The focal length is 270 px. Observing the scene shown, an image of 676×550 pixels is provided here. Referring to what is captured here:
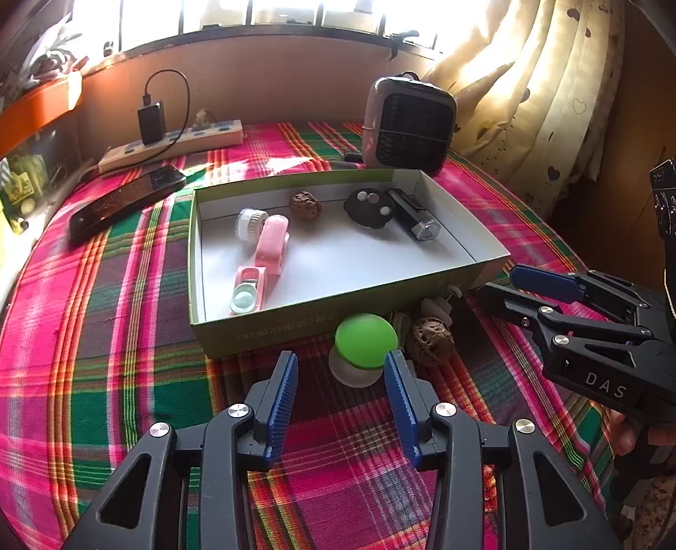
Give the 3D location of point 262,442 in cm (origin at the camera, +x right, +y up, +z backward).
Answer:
(-2.2, -4.8, -6.7)

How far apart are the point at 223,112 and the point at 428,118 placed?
1.321ft

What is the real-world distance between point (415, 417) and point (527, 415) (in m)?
0.138

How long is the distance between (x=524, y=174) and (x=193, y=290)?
3.121 feet

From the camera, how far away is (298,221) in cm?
24.2

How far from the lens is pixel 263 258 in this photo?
17.9 cm

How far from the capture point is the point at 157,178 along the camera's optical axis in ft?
0.879

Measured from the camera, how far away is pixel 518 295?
0.409ft

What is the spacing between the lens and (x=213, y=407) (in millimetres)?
126

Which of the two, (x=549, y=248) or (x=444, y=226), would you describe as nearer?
(x=444, y=226)

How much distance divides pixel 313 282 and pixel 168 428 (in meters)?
0.144

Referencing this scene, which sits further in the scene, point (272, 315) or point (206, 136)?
point (206, 136)

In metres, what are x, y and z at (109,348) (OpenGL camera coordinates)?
(-0.157, -0.048, -0.134)

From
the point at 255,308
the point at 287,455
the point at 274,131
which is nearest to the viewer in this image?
the point at 287,455

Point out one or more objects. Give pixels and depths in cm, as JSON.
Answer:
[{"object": "dark phone", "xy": [127, 199], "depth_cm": 23.3}, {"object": "pink clip", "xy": [272, 242], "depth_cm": 18.6}, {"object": "shallow green box", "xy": [323, 314], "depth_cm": 15.1}, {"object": "black disc", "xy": [369, 207], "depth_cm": 24.4}, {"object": "small grey heater", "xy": [407, 125], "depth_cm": 29.0}, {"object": "black cylinder", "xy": [412, 214], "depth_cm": 24.4}]

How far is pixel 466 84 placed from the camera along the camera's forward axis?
451 mm

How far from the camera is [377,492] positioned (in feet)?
0.344

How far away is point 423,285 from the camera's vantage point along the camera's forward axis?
0.170 meters
